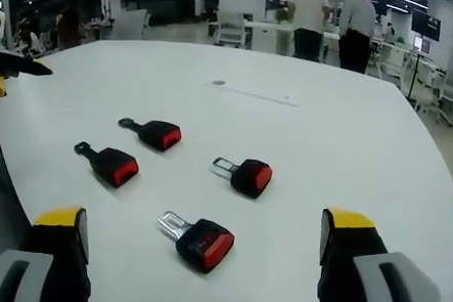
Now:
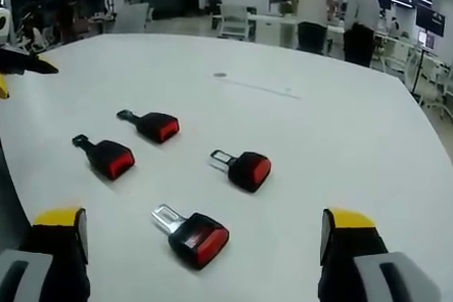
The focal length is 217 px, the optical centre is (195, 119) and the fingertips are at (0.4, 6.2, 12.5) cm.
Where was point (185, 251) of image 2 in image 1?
[192, 255]
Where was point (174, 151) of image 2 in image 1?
[176, 158]
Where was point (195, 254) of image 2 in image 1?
[202, 258]
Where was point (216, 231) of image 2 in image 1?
[222, 236]
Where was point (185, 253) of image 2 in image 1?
[192, 257]
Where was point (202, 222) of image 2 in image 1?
[209, 228]
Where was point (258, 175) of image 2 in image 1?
[260, 182]
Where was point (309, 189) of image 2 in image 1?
[308, 194]
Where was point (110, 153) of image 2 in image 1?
[115, 161]
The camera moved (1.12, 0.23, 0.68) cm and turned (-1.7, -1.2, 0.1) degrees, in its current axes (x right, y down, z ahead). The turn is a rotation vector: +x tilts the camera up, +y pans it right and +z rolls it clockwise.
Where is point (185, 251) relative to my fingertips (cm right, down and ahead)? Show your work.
Same point in image 1: (192, 255)
Lens distortion: too large to triangulate
Estimated depth ~ 18.2 cm
Right of the camera ~ -1.0 cm
Down from the camera ~ 12.8 cm
From the fingertips = (right, down, depth) - fingertips = (-1.0, 12.8, 18.2) - (0.4, 6.2, 12.5) = (-1.4, 6.6, 5.7) cm
Between the fingers? no
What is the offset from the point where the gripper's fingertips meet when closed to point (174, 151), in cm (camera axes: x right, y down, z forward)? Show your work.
Same point in image 1: (176, 158)
Lens distortion: small
With the camera's turn undone = (176, 158) rotated by (1.7, 1.2, -0.1) degrees = (181, 151)
Parallax in x = 181 - 174 = 7 px, too small to triangulate
Estimated depth ~ 36.0 cm
Right of the camera = (x - centre x) * depth / focal length = (174 - 195) * 36.0 / 217 = -3.5 cm
Down from the camera = (y - centre y) * depth / focal length = (151 - 119) * 36.0 / 217 = 5.3 cm
From the fingertips = (right, down, depth) - fingertips = (-3.5, 5.3, 36.0) - (0.4, 6.2, 12.5) = (-3.9, -0.9, 23.5) cm
Between the fingers? no
